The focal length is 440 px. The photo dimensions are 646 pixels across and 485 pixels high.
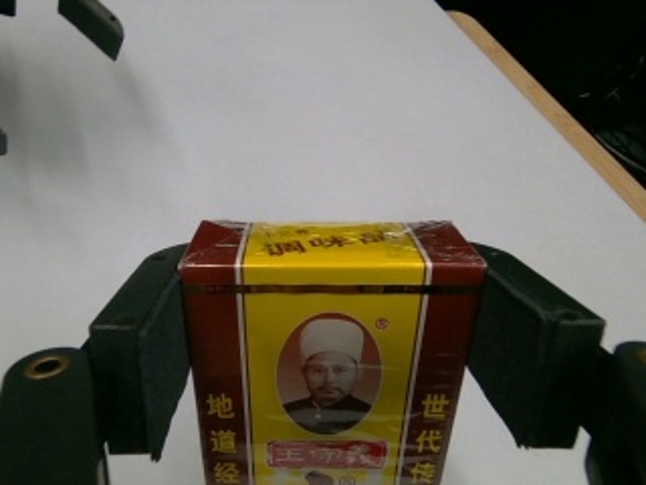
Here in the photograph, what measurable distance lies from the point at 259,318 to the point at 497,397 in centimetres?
4.7

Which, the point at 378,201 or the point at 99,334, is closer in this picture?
the point at 99,334

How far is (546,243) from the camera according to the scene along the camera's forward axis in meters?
0.34

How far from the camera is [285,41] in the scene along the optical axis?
40.0 centimetres

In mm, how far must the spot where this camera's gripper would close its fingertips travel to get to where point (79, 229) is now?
194

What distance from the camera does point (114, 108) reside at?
0.30 metres

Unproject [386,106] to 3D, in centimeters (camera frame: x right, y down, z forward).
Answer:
(5.4, -11.8, 38.5)

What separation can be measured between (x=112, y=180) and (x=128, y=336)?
237mm

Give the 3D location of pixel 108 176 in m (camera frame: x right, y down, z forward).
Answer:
(-0.137, -0.042, 0.269)

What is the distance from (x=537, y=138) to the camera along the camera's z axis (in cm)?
41.2

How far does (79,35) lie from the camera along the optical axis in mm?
334

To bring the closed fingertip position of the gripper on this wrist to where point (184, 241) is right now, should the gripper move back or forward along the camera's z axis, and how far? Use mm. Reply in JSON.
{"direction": "forward", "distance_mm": 146}

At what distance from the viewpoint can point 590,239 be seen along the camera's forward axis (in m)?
0.35

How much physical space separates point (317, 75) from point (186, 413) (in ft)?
0.97

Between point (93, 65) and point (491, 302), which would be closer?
point (491, 302)

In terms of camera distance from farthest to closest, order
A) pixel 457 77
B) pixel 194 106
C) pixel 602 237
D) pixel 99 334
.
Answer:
pixel 457 77 > pixel 602 237 > pixel 194 106 > pixel 99 334

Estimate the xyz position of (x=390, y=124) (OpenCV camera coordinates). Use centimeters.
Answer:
(5.6, -9.9, 37.2)

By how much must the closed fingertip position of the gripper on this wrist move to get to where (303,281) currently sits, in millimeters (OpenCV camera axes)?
(-3, 1, -30)

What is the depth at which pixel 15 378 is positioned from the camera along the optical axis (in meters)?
0.06

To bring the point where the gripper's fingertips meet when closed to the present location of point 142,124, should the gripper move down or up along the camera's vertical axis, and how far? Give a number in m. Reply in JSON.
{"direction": "up", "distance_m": 0.090}

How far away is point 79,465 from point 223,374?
0.146 feet

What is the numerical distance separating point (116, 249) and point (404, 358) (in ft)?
0.67

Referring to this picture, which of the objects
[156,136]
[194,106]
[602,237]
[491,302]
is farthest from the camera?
[602,237]

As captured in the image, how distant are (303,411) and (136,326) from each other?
0.150 ft

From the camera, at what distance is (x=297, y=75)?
1.236 feet

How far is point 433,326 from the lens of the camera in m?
0.09

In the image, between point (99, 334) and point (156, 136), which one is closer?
point (99, 334)
